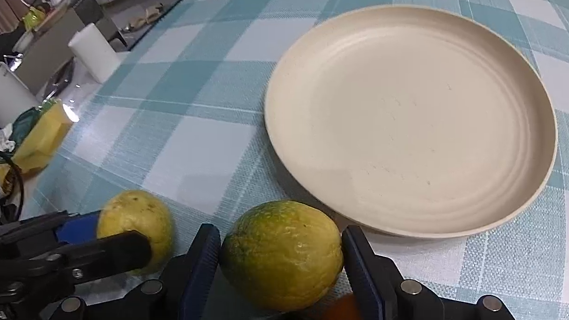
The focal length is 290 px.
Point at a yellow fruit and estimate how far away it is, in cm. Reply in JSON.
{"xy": [132, 210], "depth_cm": 13.4}
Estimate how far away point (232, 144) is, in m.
0.208
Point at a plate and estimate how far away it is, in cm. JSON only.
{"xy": [410, 118], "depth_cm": 17.3}
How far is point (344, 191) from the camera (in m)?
0.157
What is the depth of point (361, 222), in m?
0.124
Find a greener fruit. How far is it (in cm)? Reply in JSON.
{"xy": [280, 255], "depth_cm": 9.4}
